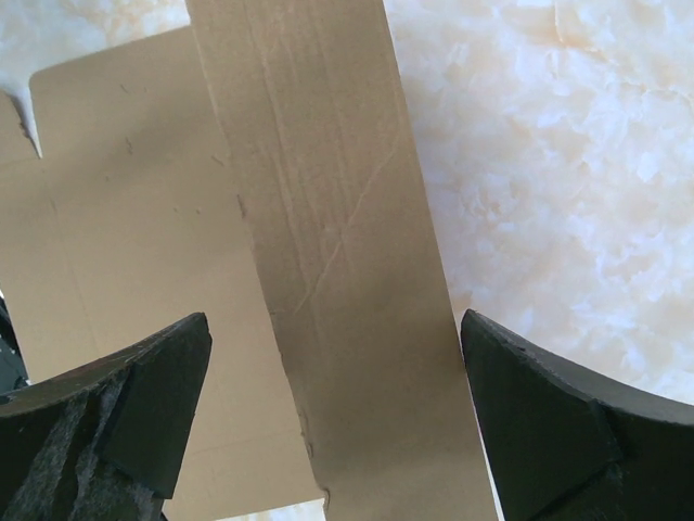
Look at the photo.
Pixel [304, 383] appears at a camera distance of 14.4 centimeters.
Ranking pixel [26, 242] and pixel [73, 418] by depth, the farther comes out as pixel [26, 242].
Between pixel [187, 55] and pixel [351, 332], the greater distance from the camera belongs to pixel [187, 55].
